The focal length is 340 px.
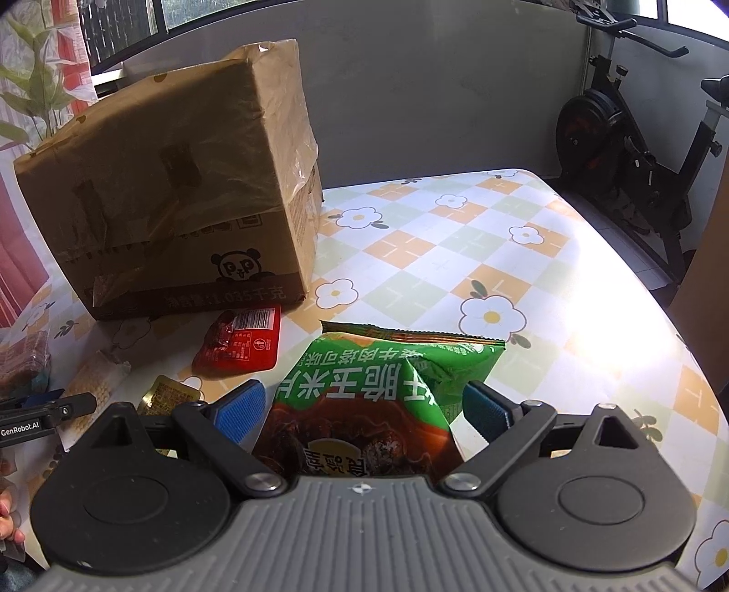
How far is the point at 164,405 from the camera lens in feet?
0.751

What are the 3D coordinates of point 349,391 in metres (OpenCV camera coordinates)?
(-0.004, 0.031, 0.115)

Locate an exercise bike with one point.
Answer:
(638, 150)

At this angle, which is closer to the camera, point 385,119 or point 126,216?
point 126,216

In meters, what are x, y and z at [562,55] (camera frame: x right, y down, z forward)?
(1.010, -1.227, 1.143)

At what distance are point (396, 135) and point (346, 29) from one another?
553mm

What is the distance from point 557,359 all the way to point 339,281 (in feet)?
0.682

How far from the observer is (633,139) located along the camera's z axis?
2.844 ft

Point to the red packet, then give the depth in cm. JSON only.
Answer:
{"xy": [242, 346], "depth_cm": 26.2}

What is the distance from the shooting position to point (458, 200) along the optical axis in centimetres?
42.5

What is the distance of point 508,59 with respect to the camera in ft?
3.905

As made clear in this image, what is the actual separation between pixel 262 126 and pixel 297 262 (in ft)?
0.383

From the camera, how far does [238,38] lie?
1035mm

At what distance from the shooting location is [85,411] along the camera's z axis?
0.678 feet

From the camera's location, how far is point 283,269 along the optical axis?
282 millimetres

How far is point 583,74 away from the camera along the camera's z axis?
118.1 centimetres

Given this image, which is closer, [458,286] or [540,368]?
[540,368]

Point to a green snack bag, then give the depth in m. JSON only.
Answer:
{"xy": [387, 369], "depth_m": 0.115}

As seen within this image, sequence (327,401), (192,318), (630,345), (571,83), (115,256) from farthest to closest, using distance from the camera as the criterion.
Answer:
(571,83)
(192,318)
(115,256)
(630,345)
(327,401)

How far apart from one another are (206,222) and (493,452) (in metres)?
0.248
